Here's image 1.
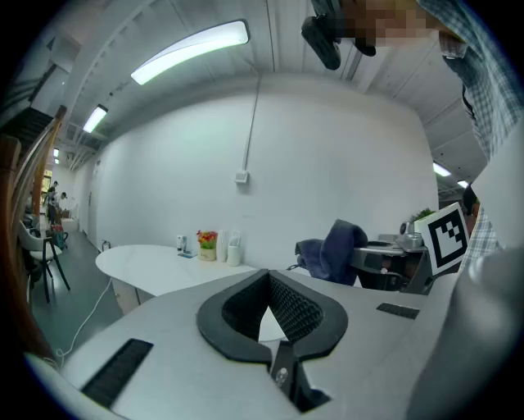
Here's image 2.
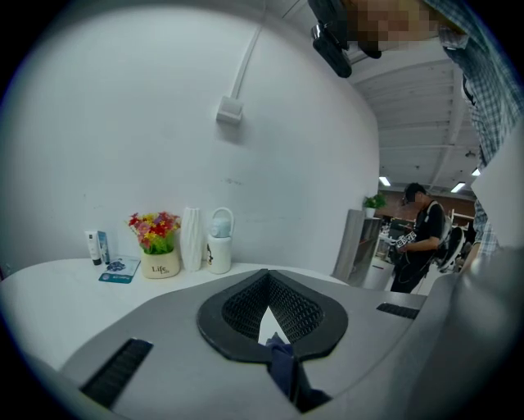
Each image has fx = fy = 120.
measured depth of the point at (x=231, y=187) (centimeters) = 45.9
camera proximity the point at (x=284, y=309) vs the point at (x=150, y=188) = point at (x=284, y=309)
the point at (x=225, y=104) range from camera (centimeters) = 34.9
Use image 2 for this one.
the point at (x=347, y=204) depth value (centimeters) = 90.4
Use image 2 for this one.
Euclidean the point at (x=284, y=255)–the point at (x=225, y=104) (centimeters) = 72.5
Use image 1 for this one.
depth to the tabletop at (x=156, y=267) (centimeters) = 50.3
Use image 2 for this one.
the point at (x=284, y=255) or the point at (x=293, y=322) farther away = point at (x=284, y=255)
